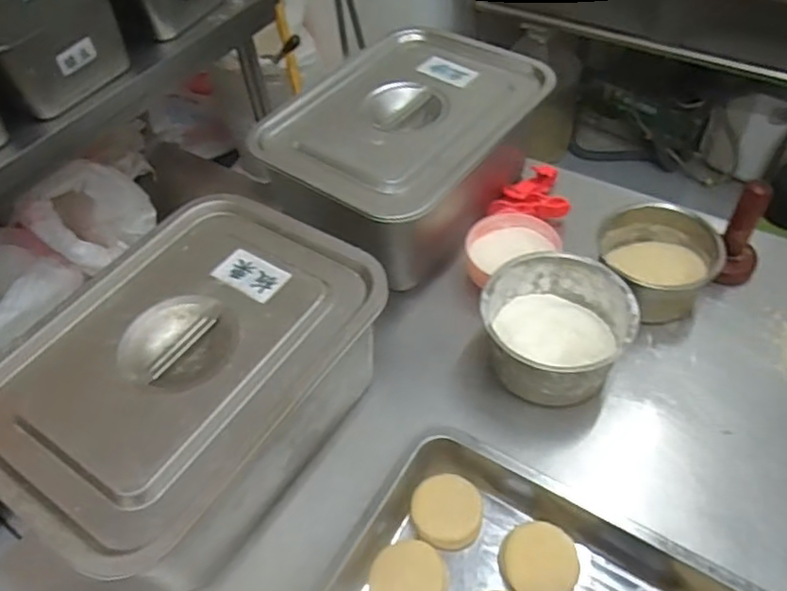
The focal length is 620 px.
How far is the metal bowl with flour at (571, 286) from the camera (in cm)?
67.2
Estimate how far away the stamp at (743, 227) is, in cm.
71.9
